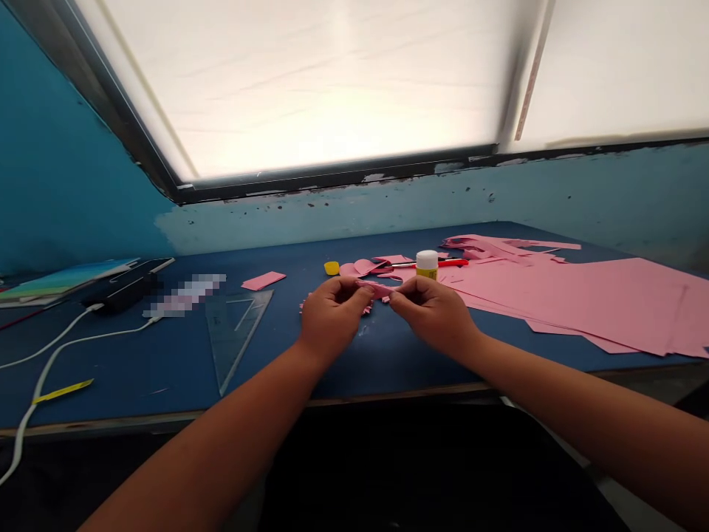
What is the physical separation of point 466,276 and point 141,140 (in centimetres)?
91.3

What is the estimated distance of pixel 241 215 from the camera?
2.439 ft

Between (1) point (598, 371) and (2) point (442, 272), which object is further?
(2) point (442, 272)

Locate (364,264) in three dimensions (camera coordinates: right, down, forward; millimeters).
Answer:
(22, -4, 504)

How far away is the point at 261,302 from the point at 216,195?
1.769 ft

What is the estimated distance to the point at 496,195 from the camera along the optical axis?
0.748 meters

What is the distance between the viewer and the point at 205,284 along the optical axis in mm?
504

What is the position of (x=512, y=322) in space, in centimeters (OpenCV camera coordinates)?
(20.5, 9.7, 30.3)

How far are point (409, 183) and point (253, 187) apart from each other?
1.566 ft

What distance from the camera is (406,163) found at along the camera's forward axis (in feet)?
2.180

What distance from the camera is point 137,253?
0.773 metres

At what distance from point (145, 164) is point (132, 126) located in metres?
0.115

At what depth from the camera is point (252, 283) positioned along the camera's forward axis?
0.494m

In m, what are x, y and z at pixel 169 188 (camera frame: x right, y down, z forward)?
(-0.551, -0.305, 0.679)

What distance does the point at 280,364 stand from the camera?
20.6 centimetres

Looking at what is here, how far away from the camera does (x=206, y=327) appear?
0.361m

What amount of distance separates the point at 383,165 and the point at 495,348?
667mm

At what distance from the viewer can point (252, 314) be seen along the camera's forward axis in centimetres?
38.6

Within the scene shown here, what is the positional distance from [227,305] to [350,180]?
0.562 m
